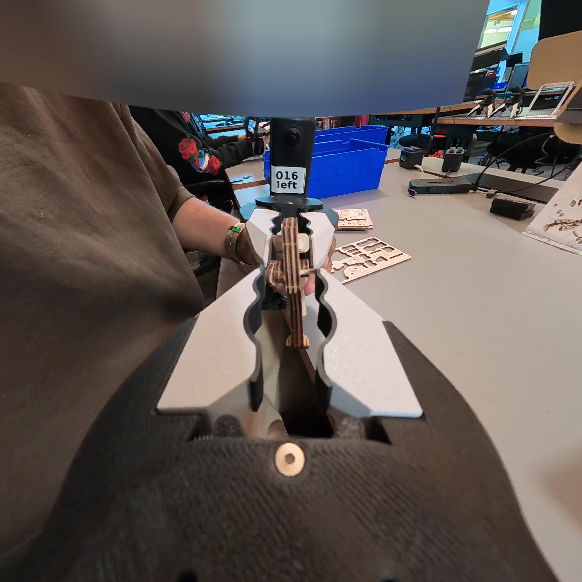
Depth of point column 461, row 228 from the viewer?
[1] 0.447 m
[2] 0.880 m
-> [1] 0.447 m
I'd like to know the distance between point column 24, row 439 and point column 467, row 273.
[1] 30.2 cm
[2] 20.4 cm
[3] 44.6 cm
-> [3] 44.6 cm
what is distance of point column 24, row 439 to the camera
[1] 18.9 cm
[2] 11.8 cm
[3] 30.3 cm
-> [2] 11.8 cm
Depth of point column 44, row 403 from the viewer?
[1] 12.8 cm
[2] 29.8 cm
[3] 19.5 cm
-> [1] 12.8 cm
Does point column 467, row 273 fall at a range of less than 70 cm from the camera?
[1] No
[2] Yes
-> [2] Yes
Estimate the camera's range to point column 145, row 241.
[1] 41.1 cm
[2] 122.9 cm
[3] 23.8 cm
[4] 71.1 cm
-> [3] 23.8 cm
